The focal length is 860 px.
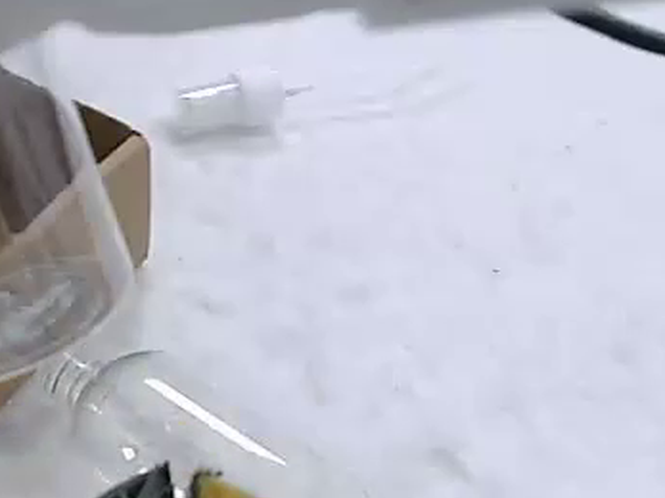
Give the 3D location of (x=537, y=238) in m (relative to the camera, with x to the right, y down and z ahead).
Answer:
(0.079, -0.004, 0.346)

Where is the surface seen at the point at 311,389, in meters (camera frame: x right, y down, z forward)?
(-0.007, 0.045, 0.275)

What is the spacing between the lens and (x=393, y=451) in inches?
10.36

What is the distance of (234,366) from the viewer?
0.277 m

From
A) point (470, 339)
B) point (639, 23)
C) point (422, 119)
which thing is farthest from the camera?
point (639, 23)

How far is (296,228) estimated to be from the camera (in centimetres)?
33.0

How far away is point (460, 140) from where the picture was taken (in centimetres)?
38.5

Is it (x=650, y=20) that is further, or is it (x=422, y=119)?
(x=650, y=20)

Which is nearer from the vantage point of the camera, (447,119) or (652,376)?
(652,376)

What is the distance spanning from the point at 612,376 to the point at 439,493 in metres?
0.082

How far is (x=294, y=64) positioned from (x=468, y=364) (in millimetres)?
182

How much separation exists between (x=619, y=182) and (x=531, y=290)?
83 mm

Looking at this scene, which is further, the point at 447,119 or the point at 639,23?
the point at 639,23

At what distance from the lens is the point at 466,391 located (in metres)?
0.285

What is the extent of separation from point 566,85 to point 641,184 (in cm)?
7.2

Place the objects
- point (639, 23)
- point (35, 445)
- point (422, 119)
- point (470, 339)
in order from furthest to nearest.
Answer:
1. point (639, 23)
2. point (422, 119)
3. point (470, 339)
4. point (35, 445)

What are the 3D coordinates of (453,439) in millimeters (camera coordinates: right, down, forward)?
(37, 59, 270)

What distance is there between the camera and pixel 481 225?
0.347 metres

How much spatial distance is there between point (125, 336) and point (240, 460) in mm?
60

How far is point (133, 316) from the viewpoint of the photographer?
28.5 centimetres

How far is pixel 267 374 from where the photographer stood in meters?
0.277

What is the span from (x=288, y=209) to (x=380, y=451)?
0.111 metres

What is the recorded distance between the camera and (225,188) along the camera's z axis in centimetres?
34.0
